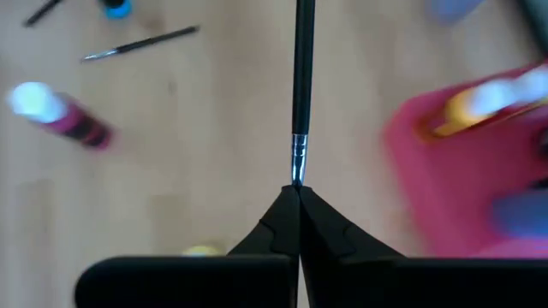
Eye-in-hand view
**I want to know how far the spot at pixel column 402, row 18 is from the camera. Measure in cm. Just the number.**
38.2

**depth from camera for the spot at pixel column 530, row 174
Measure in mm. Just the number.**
337

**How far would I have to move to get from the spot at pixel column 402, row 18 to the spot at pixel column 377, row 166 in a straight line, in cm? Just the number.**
21.7

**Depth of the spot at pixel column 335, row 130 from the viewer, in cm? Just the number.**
33.2

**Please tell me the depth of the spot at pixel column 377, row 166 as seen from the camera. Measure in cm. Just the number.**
32.5

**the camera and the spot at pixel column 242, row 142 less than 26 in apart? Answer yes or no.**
Yes

